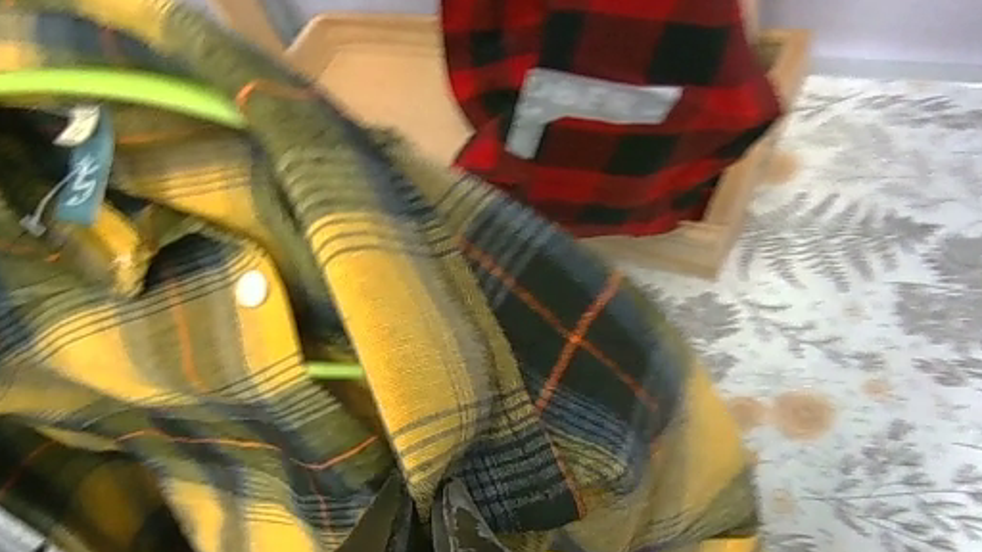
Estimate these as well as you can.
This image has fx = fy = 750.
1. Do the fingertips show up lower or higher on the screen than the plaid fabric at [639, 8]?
lower
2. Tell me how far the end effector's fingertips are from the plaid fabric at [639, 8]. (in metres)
0.287
